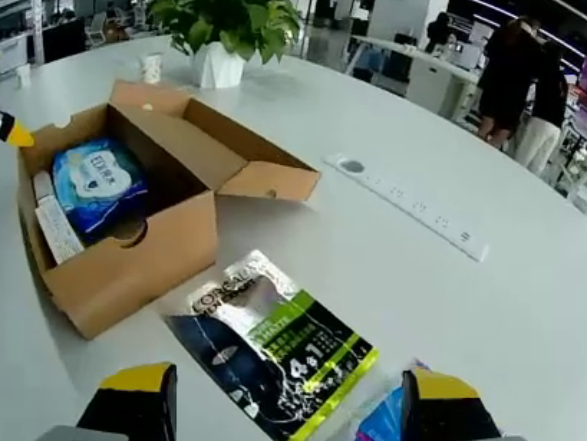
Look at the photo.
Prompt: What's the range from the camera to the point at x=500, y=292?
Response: about 326 mm

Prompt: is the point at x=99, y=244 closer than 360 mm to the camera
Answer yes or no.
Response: yes

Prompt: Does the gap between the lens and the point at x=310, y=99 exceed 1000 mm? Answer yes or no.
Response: no

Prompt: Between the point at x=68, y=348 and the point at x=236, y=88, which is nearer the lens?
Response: the point at x=68, y=348

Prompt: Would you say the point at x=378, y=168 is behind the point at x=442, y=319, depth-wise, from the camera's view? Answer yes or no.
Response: yes

